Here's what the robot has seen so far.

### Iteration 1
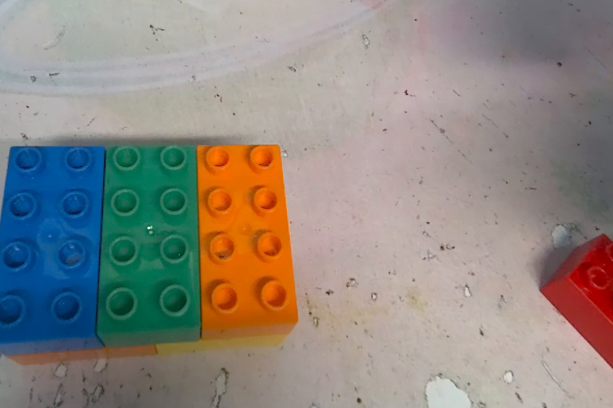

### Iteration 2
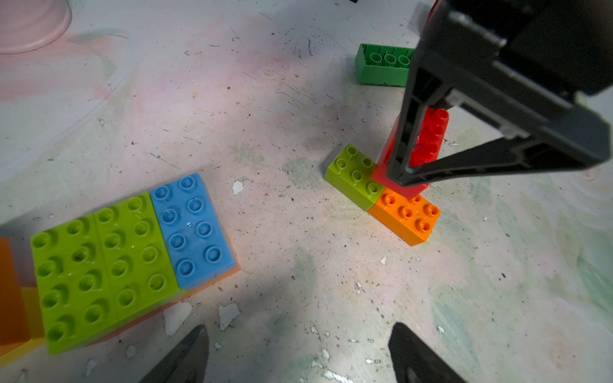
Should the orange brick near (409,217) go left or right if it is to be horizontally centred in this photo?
left

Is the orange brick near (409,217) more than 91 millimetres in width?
no

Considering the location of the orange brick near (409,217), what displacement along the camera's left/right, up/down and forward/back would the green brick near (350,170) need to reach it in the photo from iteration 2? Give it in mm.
right: 45 millimetres, then down: 36 millimetres, then back: 9 millimetres

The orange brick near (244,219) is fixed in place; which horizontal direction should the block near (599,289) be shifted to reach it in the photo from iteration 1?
left

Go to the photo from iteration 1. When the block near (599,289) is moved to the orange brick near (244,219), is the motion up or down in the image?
up

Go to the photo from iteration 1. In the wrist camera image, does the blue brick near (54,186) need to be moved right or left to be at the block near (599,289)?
right

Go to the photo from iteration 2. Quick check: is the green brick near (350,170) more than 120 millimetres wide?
no

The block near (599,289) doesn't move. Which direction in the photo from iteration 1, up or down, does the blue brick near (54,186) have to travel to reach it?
down

